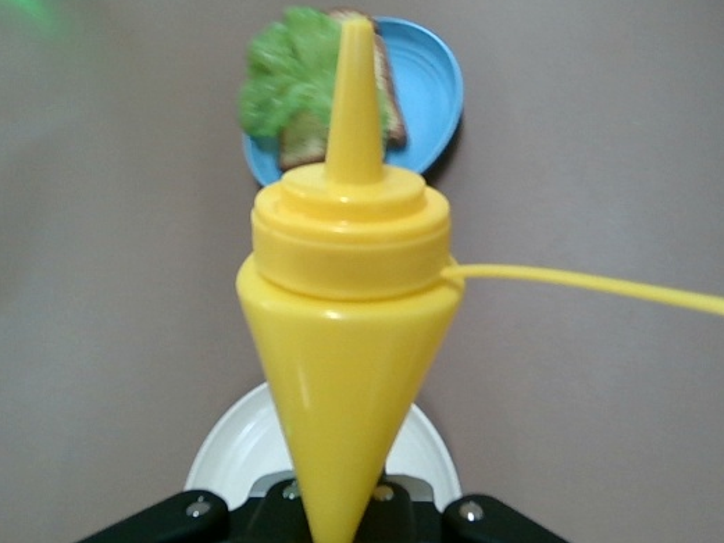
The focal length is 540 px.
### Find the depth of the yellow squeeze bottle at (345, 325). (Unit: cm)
9.1

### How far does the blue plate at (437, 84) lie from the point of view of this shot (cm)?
44.8

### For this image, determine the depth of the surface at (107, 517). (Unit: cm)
42.6

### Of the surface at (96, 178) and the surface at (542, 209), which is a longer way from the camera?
surface at (96, 178)

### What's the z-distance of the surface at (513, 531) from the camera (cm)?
10.3

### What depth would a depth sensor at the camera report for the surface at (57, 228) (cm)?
55.1

